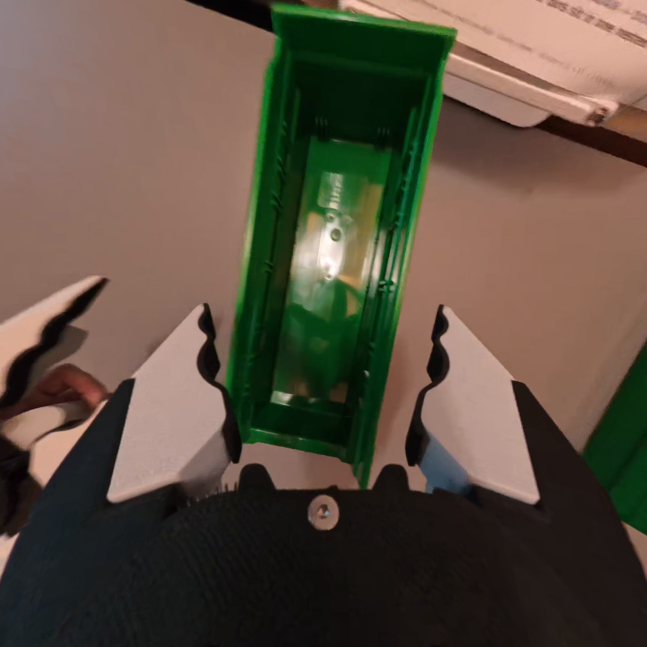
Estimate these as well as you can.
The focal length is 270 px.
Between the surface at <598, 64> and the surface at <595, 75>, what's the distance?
5 mm.
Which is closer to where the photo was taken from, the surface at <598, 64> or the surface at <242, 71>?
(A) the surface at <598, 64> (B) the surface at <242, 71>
(A) the surface at <598, 64>
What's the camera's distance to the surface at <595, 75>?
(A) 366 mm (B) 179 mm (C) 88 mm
(B) 179 mm
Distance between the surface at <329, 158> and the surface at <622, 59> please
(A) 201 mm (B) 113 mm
(A) 201 mm
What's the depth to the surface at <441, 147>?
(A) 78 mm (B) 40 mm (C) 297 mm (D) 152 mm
(C) 297 mm
